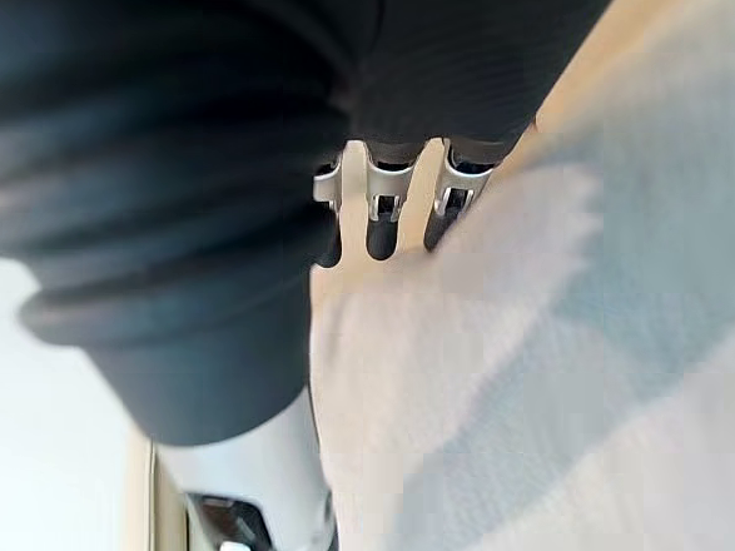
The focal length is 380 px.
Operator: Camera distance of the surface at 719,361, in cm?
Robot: Around 14.2 cm
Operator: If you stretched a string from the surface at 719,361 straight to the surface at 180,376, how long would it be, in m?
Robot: Around 0.180 m
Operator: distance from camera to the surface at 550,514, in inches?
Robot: Around 5.6 in
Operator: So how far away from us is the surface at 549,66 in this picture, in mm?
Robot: Around 79 mm
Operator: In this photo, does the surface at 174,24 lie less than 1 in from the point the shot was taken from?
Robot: No
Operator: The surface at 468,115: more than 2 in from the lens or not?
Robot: Yes
